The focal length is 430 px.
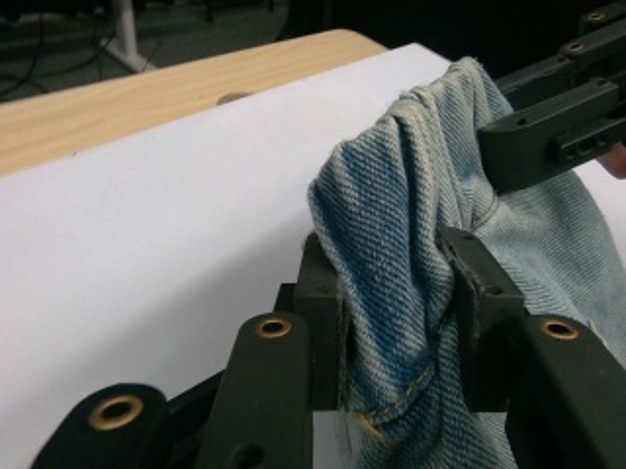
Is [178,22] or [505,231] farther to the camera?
[178,22]

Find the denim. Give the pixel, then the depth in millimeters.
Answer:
(407, 196), 90 millimeters

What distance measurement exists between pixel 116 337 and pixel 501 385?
0.163 m

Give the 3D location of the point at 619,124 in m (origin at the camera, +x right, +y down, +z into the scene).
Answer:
(0.088, -0.032, 0.114)

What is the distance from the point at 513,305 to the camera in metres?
0.073

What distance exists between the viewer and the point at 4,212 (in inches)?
8.79

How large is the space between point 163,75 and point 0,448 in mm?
311

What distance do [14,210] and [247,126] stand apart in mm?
150

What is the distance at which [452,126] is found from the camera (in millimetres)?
112

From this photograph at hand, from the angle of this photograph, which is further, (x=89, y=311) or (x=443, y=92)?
(x=89, y=311)

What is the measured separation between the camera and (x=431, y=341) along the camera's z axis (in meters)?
0.089

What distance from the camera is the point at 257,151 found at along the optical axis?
29.6cm

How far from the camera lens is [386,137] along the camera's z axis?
8.8 cm

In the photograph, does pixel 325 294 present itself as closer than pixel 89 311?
Yes

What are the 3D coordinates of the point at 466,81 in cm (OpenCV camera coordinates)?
(4.3, -4.3, 11.6)

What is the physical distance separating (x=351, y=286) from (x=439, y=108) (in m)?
0.055

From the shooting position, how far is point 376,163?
87 mm

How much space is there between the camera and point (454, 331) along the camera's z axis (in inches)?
3.40
